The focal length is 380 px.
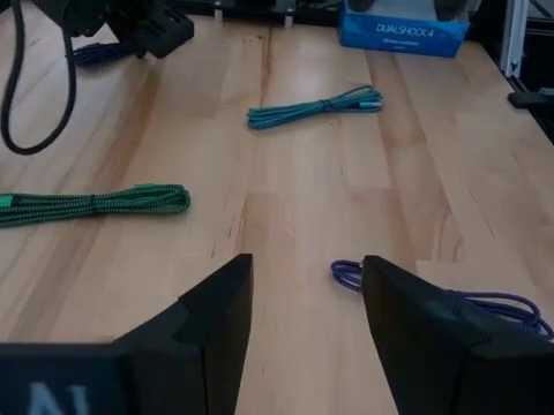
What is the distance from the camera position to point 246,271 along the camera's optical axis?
0.092 metres

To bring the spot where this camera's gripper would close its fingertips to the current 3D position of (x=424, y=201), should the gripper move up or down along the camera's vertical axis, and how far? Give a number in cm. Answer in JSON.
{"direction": "up", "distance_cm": 2.6}

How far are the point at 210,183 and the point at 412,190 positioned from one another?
19.2 centimetres

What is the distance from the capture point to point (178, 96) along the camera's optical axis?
1.433 ft

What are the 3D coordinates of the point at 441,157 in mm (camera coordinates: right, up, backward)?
(175, 53, -396)

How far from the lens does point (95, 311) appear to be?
254mm

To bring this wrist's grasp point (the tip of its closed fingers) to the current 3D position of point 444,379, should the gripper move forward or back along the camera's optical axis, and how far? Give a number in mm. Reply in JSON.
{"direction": "back", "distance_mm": 44}

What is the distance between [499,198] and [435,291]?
0.332 m

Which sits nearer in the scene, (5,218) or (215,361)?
(215,361)

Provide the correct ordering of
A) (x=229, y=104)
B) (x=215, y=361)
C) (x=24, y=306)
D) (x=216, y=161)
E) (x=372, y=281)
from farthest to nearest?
1. (x=229, y=104)
2. (x=216, y=161)
3. (x=24, y=306)
4. (x=372, y=281)
5. (x=215, y=361)

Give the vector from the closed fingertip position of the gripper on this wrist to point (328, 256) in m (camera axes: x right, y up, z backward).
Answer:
(0.030, -0.019, -0.190)

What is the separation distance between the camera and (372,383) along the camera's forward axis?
0.236 metres

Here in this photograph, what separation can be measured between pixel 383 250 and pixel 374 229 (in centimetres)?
2.2

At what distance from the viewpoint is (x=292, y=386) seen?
0.231 metres

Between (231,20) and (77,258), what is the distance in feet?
1.530

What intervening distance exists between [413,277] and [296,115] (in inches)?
13.68

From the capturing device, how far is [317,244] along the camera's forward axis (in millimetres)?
306

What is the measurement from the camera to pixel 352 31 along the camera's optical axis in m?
0.544

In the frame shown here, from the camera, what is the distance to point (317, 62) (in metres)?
0.517

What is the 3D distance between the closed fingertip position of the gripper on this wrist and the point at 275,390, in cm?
15.2

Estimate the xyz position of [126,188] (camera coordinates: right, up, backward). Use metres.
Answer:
(-0.134, 0.017, -0.333)

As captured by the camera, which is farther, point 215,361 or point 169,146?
point 169,146

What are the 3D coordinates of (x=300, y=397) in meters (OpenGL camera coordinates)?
(0.015, -0.117, -0.227)

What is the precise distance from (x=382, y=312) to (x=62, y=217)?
0.293 m

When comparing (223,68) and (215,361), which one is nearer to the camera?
(215,361)

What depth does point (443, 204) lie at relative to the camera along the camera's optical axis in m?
0.347

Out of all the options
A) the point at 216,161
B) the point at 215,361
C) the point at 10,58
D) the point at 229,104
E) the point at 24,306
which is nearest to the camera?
the point at 215,361
